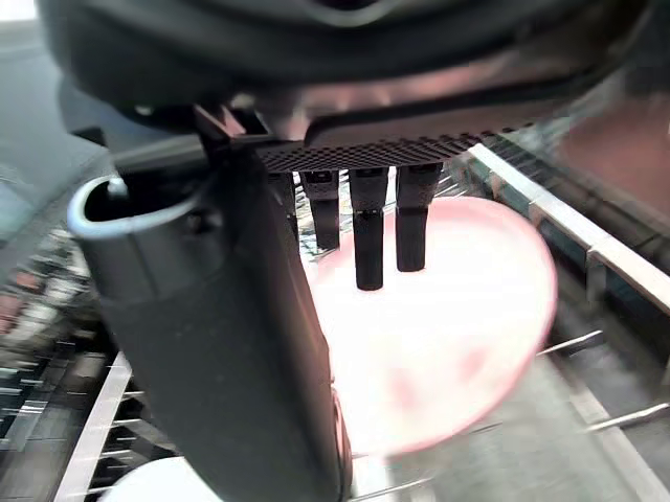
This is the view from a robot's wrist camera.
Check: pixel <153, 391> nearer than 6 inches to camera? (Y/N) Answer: Y
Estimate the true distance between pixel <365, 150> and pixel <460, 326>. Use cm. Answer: 18.0
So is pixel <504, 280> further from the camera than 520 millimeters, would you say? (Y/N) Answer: N
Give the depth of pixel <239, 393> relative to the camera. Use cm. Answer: 6.3
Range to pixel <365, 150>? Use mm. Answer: 78
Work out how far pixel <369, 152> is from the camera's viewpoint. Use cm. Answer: 7.9
